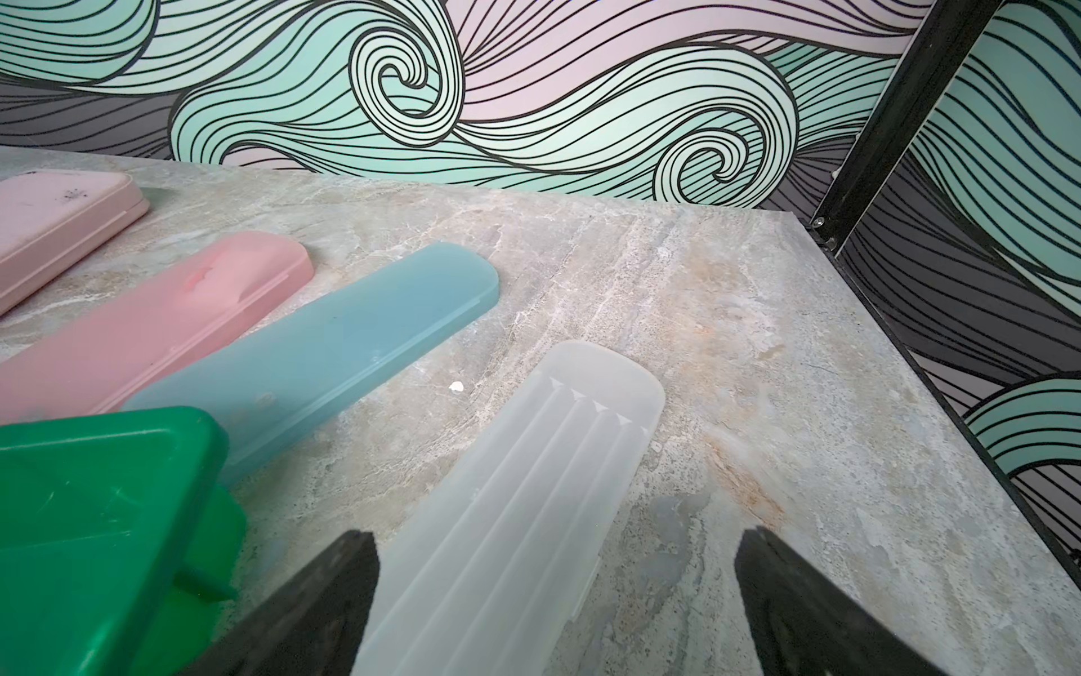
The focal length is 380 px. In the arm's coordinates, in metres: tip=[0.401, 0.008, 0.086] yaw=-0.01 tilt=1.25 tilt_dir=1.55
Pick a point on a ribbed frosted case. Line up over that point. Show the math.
Ribbed frosted case: at (526, 497)
Where the gripper would land: (532, 621)
Gap right in the picture ~ -0.004 m
Gap up in the picture ~ 0.047 m
Picture right, in the arm's axes = (cos(yaw), sin(yaw)) = (cos(-0.01), sin(-0.01)) = (1.000, -0.010)
Picture up, in the arm's axes = (-sin(yaw), cos(yaw)) = (0.010, 1.000)
Move = gap right * picture right + gap up * picture up = -0.004 * (1.000, -0.010) + 0.047 * (0.010, 1.000) = (-0.004, 0.047) m
New position = tip + move = (0.401, 0.008) + (-0.004, 0.047) = (0.397, 0.055) m
Length of the move = sqrt((-0.004)**2 + 0.047**2) = 0.047 m
Lined up before moving (within 0.02 m)? 0.047 >= 0.02, so no
